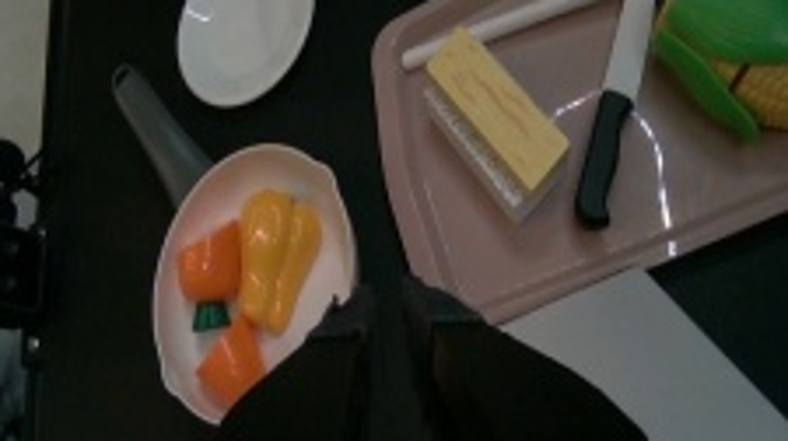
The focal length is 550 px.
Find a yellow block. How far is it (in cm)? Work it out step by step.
Pixel: (530, 148)
Edges: (442, 47), (552, 174)
Span in the image = √((552 − 442)² + (174 − 47)²) = 168 px
Real span ≈ 8.1 cm
Depth = focal length × real span ÷ span in the image = 550 × 8.1 ÷ 168 = 26.5 cm
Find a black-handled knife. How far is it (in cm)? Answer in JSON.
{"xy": [621, 92], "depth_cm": 28.1}
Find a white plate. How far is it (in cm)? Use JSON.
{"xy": [246, 15], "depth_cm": 39.5}
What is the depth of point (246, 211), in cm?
32.8
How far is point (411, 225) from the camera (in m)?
0.307
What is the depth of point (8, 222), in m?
0.391
